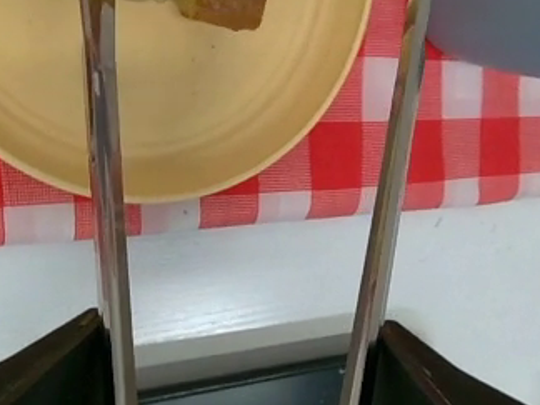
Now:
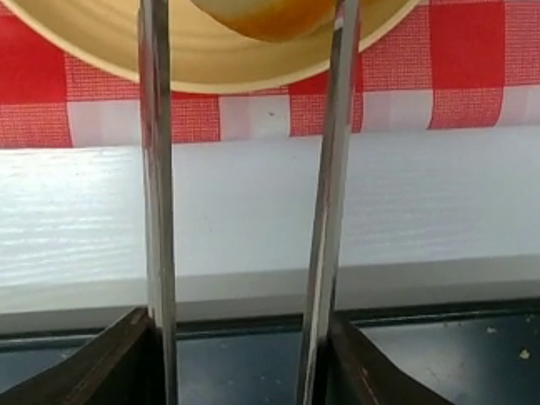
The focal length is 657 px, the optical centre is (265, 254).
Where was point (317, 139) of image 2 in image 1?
[221, 230]
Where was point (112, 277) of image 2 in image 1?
hidden
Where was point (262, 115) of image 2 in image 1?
[177, 214]
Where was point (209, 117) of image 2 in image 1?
[132, 216]
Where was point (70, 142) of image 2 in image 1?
[6, 242]
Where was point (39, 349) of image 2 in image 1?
out of view
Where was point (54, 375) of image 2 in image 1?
on the gripper
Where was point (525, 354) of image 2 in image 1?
hidden
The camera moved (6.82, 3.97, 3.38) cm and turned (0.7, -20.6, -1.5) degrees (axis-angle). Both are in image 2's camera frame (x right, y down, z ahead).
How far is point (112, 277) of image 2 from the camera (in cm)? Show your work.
Same point in image 1: hidden, so can't triangulate
Depth ~ 27.7 cm
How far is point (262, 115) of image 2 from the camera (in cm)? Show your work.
Same point in image 1: (177, 214)
Lens distortion: small
Corrected for the turn = (177, 214) rotated by (-0.7, 20.6, 1.5) degrees = (417, 222)
Disparity in x = 417 - 262 = 155 px
Pixels from centre = 417 - 265 = 152 px
Depth = (focal length * move right - pixels from centre * move ahead) / disparity = (657 * 6.82 - 152 * 3.38) / 155 = (4480.74 - 513.76) / 155 = 3966.98 / 155 = 25.6 cm
